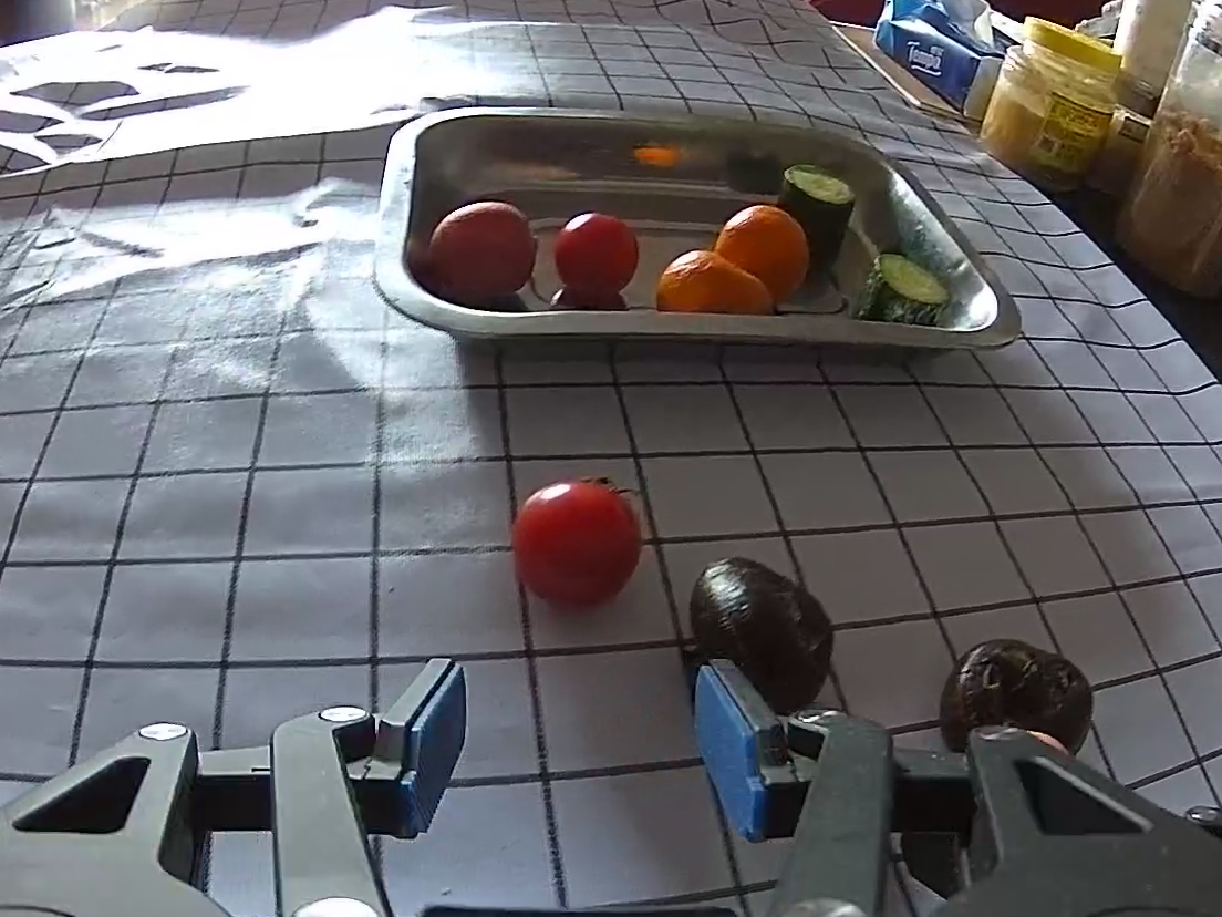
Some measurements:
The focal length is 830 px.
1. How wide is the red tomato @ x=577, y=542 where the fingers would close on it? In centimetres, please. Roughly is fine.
My estimate is 3 centimetres.
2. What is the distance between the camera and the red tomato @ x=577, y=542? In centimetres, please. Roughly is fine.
Somewhere near 21 centimetres.
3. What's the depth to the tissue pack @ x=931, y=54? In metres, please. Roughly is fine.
0.56 metres from the camera.
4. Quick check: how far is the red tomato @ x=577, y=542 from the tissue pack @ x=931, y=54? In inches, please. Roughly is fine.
23 inches or so.
